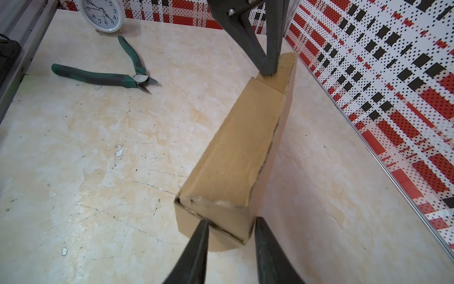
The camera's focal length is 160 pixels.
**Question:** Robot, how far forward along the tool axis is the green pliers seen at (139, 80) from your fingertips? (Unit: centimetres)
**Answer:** 28.1cm

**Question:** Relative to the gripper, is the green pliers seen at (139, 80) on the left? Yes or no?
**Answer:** yes

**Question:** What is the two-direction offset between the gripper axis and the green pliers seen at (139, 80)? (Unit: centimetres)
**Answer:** 18.1cm to the left, 4.0cm up

